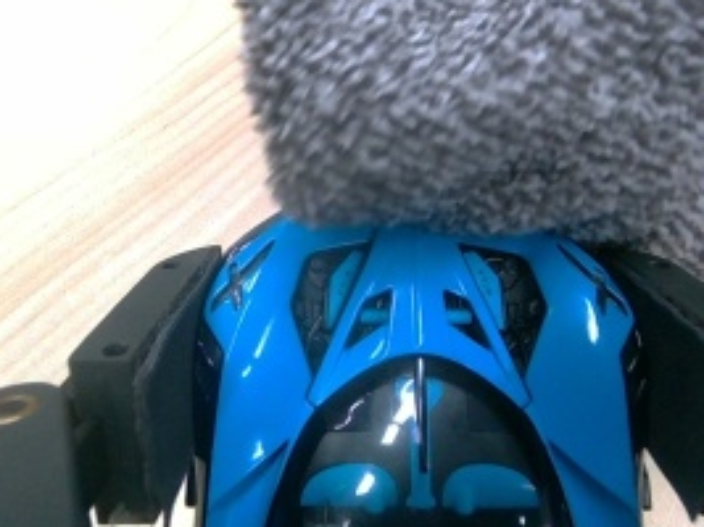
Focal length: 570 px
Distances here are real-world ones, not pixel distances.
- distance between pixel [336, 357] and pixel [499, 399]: 2.1 centimetres.
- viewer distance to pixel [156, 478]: 6.9 centimetres.
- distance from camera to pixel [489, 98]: 7.0 centimetres.
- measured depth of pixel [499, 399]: 7.1 centimetres.
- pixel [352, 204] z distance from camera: 8.3 centimetres.
